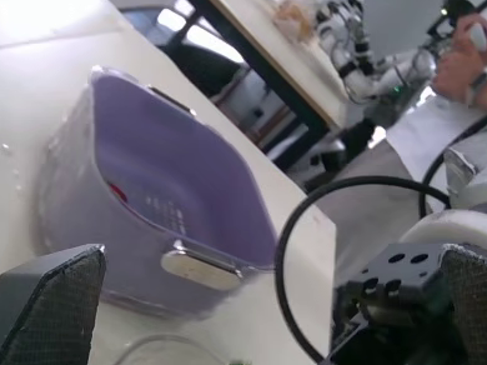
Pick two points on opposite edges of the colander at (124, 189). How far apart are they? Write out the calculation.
Physical size ≈ 15.4 cm
Endpoints: (50, 143), (256, 272)
Size in pixels = √((256 − 50)² + (272 − 143)²) = 243 px
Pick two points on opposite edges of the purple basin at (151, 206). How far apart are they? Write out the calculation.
Physical size ≈ 15.7 cm
Endpoints: (49, 143), (258, 272)
Size in pixels = √((258 − 49)² + (272 − 143)²) = 246 px
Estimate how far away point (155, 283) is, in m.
0.299
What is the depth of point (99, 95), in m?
0.345
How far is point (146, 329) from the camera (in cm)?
30.4
